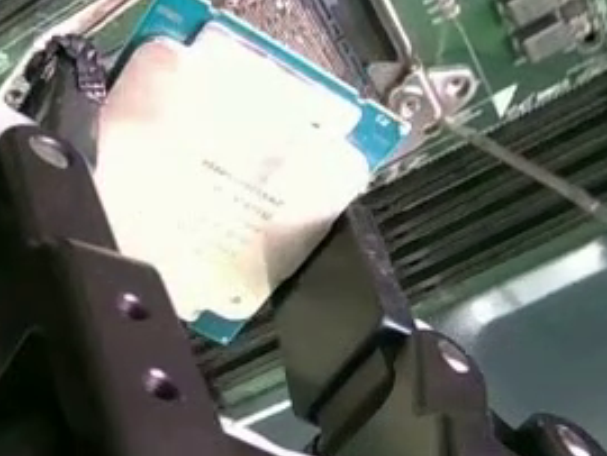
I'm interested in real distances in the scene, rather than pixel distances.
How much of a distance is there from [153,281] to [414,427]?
39 millimetres

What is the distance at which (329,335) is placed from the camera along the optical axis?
0.14m

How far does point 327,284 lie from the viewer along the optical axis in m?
0.15

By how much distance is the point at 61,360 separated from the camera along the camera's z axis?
81mm

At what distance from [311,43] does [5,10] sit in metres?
0.07

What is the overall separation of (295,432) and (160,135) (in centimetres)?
14.2

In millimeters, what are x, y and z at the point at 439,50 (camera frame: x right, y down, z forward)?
(32, -43, 226)

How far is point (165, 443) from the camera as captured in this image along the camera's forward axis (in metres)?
0.07

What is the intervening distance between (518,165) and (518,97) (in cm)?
1.7

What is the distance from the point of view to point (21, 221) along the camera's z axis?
96 mm

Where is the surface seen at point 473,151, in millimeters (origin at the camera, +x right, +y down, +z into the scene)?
(42, -20, 241)

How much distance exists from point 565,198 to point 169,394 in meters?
0.19

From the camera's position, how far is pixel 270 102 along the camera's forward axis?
0.14m

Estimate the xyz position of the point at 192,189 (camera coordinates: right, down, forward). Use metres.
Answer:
(-0.018, -0.006, 0.147)

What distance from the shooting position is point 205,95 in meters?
0.14

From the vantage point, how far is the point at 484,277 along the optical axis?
0.864 feet

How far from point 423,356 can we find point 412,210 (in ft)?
0.40

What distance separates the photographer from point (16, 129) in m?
0.11
